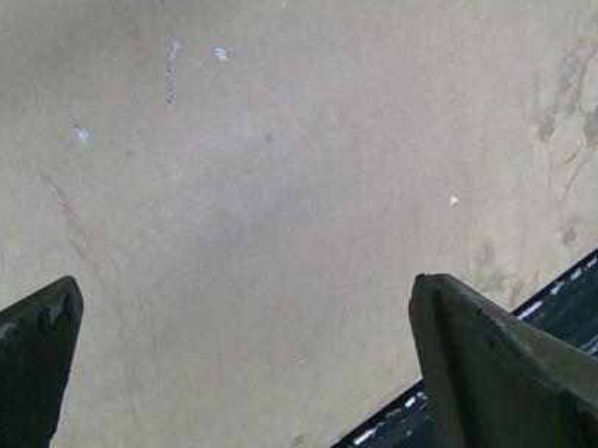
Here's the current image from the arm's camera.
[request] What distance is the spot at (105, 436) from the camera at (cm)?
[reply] 31.0 centimeters
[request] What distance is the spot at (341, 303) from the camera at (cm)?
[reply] 35.4 centimeters
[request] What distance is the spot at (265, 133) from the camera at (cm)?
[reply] 30.6 centimeters
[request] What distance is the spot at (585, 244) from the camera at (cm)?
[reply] 43.7 centimeters
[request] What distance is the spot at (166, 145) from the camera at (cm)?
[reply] 28.6 centimeters
